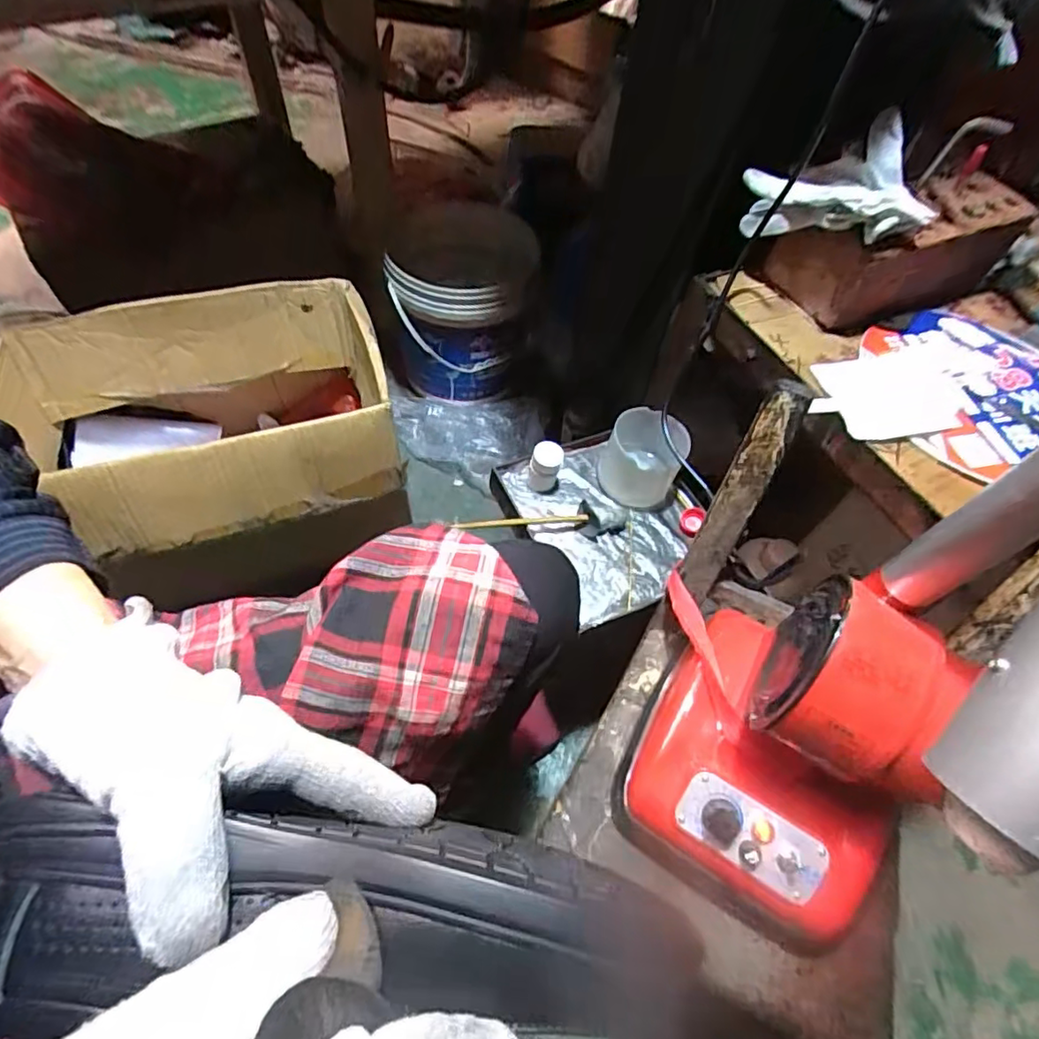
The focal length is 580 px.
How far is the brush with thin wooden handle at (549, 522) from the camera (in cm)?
63.7
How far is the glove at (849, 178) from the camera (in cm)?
52.5
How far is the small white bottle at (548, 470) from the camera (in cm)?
66.9
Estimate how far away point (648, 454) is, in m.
0.632
